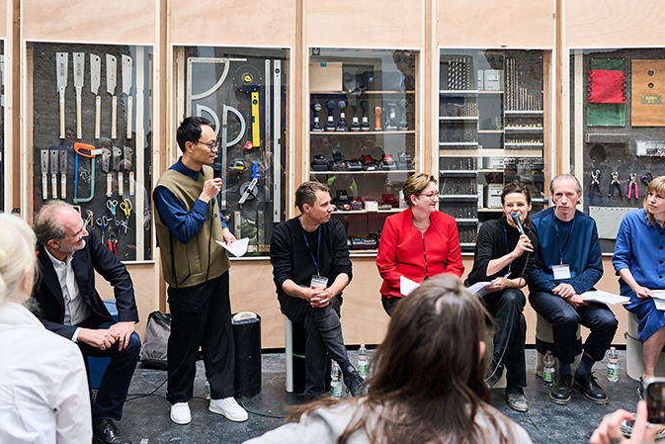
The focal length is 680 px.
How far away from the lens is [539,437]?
3667mm

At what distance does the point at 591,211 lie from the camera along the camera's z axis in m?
5.45

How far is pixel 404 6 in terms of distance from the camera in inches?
202

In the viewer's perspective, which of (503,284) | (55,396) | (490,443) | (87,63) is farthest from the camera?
(87,63)

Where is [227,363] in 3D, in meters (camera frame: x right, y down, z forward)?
(-0.60, 0.81, 3.94)

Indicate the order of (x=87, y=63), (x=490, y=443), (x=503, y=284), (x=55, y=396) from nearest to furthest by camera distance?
(x=490, y=443), (x=55, y=396), (x=503, y=284), (x=87, y=63)

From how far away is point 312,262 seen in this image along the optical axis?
13.6ft

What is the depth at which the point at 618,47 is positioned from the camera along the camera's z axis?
5.25 metres

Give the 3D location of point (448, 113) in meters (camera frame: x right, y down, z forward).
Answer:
(0.91, -0.86, 5.35)

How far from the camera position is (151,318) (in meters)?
4.86

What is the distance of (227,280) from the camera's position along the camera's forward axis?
397 cm

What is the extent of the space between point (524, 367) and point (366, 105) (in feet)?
7.77

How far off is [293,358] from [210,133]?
152cm

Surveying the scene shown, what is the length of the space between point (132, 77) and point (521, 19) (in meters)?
3.00

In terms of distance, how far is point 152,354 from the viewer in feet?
15.9

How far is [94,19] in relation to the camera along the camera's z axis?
4.81 metres

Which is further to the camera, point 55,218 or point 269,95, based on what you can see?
point 269,95

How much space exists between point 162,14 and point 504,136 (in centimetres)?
282

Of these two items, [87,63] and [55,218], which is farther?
[87,63]

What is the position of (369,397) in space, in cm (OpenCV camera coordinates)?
(7, 33, 133)

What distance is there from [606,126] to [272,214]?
275 centimetres

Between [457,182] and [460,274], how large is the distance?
1266mm
